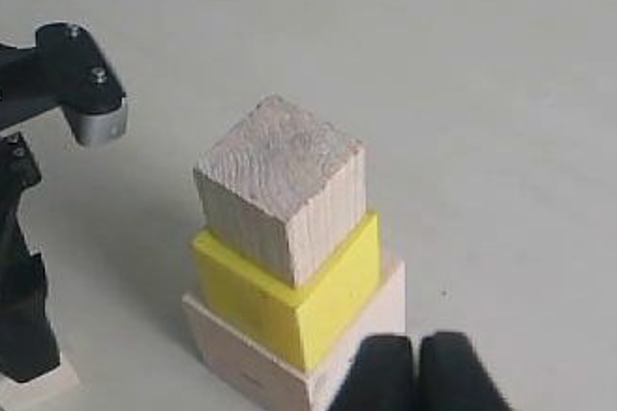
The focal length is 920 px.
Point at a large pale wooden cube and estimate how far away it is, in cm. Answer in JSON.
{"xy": [280, 182], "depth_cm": 36.1}
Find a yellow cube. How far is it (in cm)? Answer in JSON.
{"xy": [297, 323], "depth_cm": 39.4}
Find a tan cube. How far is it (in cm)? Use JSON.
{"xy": [297, 396], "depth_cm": 45.7}
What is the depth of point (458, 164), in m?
0.611
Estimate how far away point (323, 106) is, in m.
0.643
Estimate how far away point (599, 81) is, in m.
0.658
